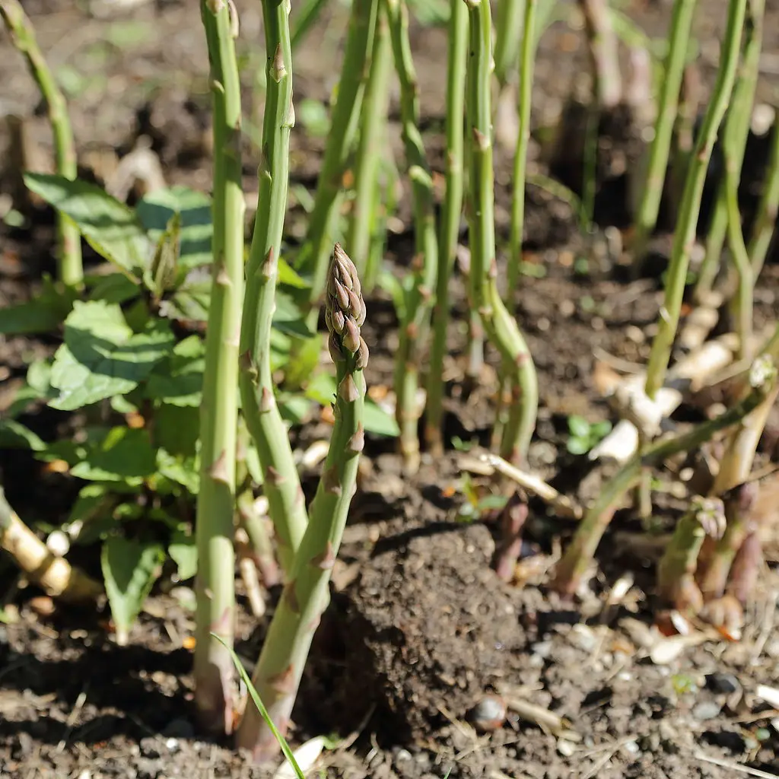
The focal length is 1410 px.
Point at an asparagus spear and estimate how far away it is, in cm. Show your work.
Location: (319, 528)
Edge pixels: (268, 758), (347, 255)
Apparent size = sqrt((347 - 268)^2 + (758 - 255)^2) = 509 px
Actual size: about 16.4 cm
Depth = focal length * actual size / apparent size = 1410 * 16.4 / 509 = 45.4 cm
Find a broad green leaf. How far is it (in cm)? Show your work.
Location: (103, 355)
Edge pixels: (52, 385), (166, 322)
Apparent size = sqrt((166 - 52)^2 + (385 - 322)^2) = 130 px
Actual size: about 4.5 cm
Depth = focal length * actual size / apparent size = 1410 * 4.5 / 130 = 48.8 cm
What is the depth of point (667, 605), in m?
0.56
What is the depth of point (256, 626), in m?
0.55
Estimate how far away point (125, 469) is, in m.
0.51
